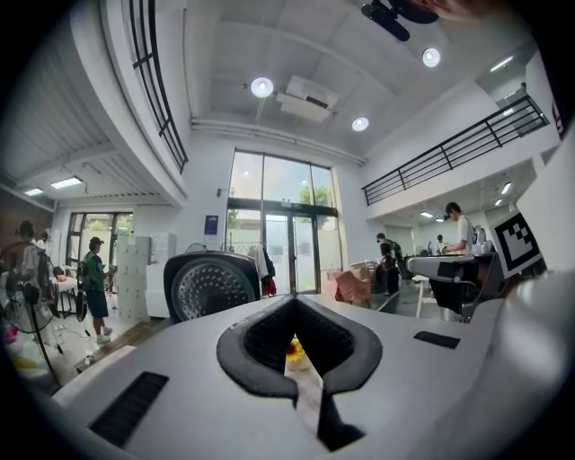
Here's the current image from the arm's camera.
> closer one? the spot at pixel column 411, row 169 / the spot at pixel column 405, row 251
spot at pixel column 411, row 169
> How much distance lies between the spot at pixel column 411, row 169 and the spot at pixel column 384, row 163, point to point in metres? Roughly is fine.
1.1
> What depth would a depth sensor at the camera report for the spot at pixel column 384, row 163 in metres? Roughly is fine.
4.0
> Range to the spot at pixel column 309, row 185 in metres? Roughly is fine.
4.4
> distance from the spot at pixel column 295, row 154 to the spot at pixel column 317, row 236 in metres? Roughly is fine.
2.8
